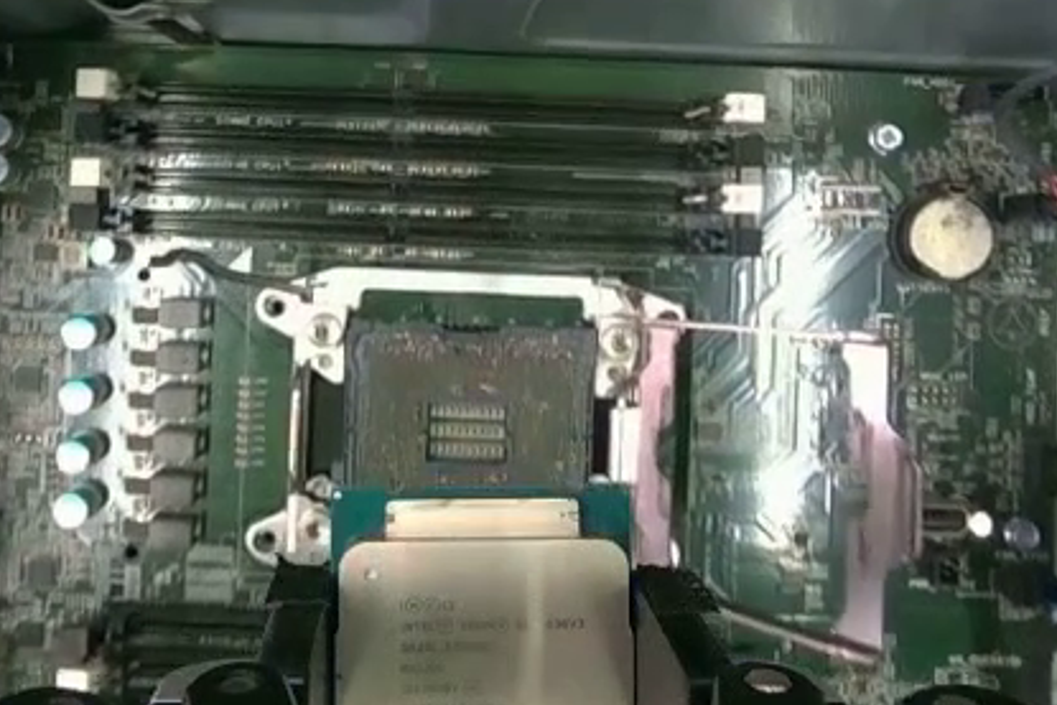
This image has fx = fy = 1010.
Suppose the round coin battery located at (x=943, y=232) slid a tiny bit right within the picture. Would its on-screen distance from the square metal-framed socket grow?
yes
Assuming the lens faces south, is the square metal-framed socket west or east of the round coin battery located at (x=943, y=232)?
east
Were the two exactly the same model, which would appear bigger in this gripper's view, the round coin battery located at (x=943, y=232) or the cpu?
the cpu
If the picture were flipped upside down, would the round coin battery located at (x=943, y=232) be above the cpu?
no
